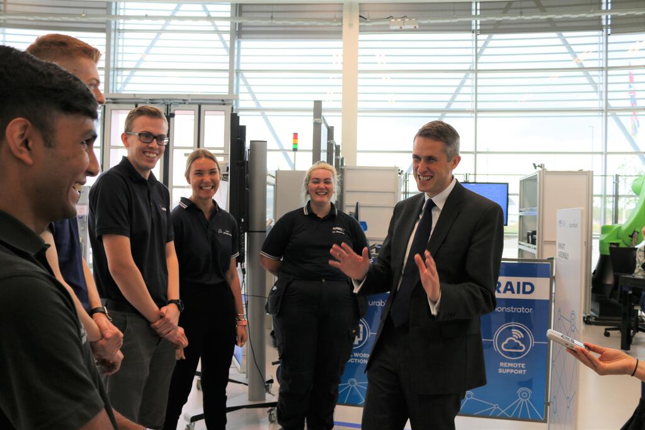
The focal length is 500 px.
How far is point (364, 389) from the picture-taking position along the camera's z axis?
3.46 meters

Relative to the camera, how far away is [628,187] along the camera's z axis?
10.1 meters

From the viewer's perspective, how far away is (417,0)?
10320 mm

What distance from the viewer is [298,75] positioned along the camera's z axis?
11.1 metres

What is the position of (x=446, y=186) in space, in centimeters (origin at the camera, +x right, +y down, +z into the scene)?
(48, -11, 193)

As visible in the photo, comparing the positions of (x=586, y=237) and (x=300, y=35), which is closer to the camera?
(x=586, y=237)

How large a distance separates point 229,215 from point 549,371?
231 centimetres

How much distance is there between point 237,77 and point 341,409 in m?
8.75

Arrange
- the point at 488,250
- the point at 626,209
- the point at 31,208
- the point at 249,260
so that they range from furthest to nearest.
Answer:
the point at 626,209
the point at 249,260
the point at 488,250
the point at 31,208

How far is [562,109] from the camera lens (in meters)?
10.5

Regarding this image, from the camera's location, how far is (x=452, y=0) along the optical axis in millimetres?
10266

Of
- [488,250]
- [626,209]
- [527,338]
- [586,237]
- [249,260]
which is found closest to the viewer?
[488,250]

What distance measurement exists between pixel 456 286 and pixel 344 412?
241 cm

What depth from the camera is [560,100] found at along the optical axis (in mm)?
10516

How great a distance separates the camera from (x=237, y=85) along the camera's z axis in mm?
11023

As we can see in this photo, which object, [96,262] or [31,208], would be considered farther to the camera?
[96,262]

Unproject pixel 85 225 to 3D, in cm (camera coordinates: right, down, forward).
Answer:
(-284, 12, 601)

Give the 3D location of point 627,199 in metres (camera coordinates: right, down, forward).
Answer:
(6.14, -0.30, 10.12)

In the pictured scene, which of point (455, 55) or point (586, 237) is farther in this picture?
point (455, 55)

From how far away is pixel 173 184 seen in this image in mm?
10211

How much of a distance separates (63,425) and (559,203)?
746cm

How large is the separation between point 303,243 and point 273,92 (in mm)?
8508

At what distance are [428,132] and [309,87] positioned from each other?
31.2ft
